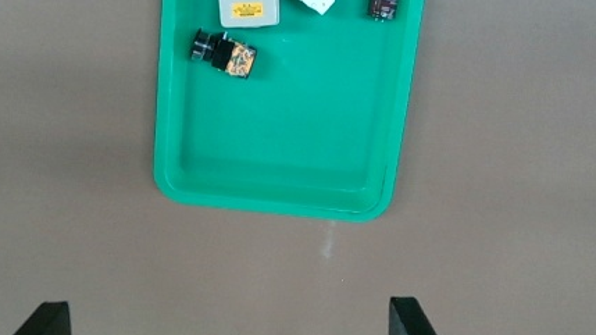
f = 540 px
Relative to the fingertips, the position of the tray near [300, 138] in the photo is higher.
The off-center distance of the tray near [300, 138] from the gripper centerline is 5 centimeters right.
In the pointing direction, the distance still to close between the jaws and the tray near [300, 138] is 44 centimeters.
